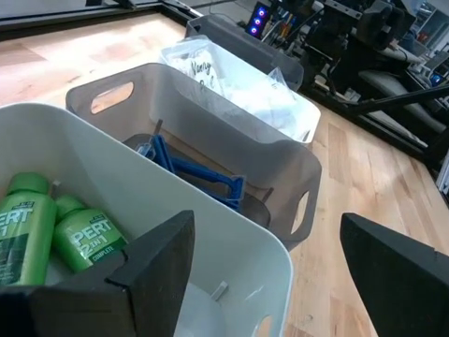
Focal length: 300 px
> Determine whether the green bottles located at [13, 234] is within 30 cm of the end-effector fingertips.
Yep.
